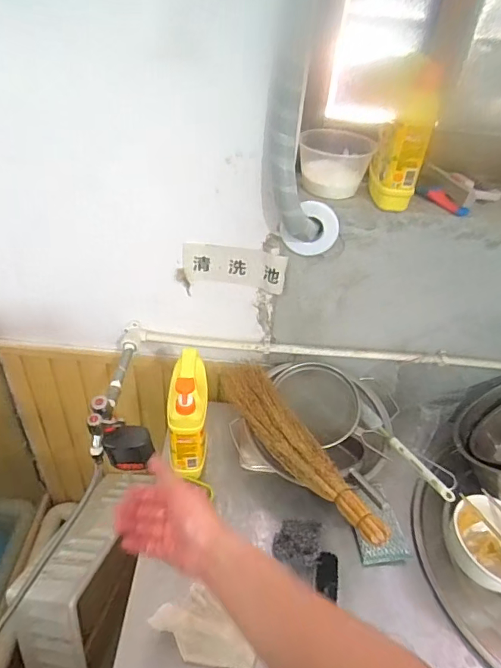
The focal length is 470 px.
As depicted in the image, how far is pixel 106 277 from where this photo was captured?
0.949 m

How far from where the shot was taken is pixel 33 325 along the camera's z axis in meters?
1.004

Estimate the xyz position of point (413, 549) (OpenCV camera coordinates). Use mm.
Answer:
(281, 370, 801)

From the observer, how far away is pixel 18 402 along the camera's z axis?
1154 millimetres

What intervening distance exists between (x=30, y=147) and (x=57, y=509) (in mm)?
1038

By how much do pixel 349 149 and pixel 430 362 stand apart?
45.7cm

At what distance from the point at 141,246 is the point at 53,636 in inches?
31.04

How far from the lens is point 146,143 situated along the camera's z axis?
792 mm

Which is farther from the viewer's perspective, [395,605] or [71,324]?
[71,324]

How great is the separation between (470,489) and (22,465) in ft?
3.725

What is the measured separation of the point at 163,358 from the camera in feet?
3.414

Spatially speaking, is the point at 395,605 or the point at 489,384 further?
the point at 489,384

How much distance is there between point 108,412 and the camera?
0.830m

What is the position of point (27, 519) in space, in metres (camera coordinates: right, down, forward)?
(-0.644, 0.534, 1.342)

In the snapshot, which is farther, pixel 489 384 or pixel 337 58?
pixel 489 384

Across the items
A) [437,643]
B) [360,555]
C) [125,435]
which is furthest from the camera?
[125,435]

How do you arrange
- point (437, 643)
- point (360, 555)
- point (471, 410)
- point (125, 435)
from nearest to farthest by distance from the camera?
1. point (437, 643)
2. point (360, 555)
3. point (125, 435)
4. point (471, 410)

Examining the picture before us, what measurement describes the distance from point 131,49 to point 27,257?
1.413 feet

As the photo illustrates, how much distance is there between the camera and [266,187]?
781mm

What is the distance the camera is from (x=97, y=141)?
31.27 inches

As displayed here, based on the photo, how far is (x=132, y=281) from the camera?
95.0 cm

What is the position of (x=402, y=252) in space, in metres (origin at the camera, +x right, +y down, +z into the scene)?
(0.282, -0.151, 0.864)

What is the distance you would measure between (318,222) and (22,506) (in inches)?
45.57
